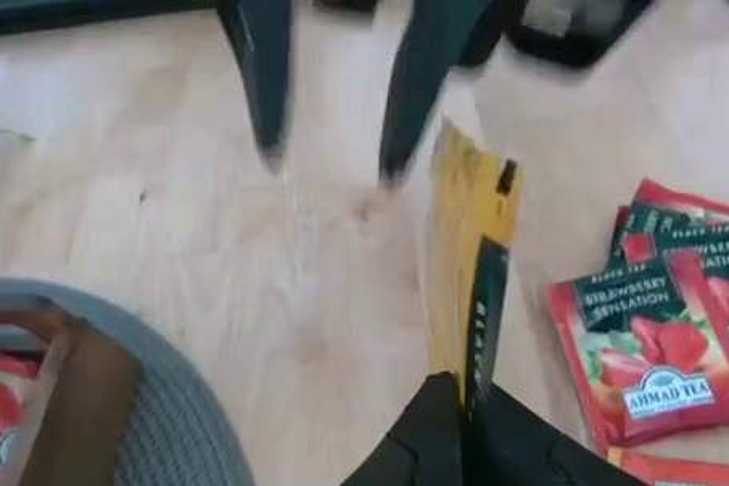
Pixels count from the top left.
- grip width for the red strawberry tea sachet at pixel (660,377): 6.4 centimeters
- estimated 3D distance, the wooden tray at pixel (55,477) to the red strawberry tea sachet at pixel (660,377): 22.9 centimeters
